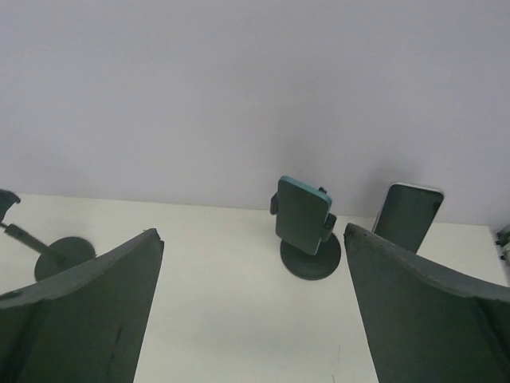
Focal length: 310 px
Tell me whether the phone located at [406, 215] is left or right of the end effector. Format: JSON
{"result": "right"}

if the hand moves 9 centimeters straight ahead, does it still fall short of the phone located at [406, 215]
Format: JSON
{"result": true}

